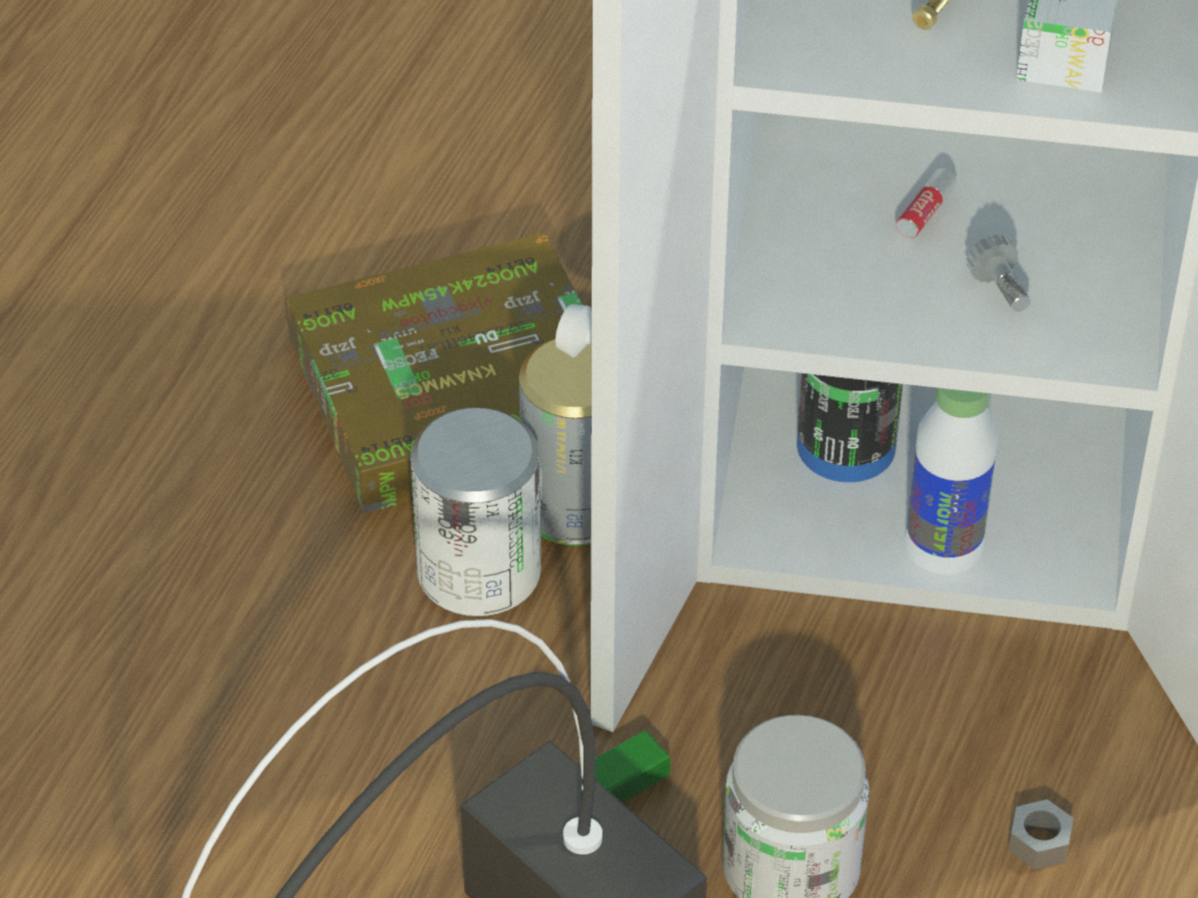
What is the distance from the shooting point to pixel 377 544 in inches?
76.90

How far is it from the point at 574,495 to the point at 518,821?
0.268 metres

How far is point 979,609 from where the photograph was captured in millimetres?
1916

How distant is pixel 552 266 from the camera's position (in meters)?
2.062

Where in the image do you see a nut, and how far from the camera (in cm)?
[1042,820], 180.6 cm

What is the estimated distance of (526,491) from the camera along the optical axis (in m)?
1.851

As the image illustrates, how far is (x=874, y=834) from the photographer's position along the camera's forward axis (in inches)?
71.19

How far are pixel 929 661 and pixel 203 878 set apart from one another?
442 mm

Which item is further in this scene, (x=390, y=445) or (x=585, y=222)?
(x=585, y=222)

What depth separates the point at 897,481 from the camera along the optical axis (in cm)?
196.9

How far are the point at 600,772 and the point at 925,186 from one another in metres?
0.385

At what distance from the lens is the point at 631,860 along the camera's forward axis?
5.551 feet

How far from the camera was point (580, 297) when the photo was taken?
2098 mm

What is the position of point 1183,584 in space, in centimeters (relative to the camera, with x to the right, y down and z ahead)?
(32.8, 7.6, 181.0)

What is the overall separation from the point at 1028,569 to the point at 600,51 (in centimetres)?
56.7

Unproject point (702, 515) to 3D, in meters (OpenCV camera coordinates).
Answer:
(0.061, 0.039, 1.890)

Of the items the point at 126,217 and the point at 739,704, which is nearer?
the point at 739,704

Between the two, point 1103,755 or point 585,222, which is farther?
point 585,222

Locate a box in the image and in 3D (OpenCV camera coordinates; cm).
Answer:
(423, 350), at (-10.9, -6.1, 201.1)
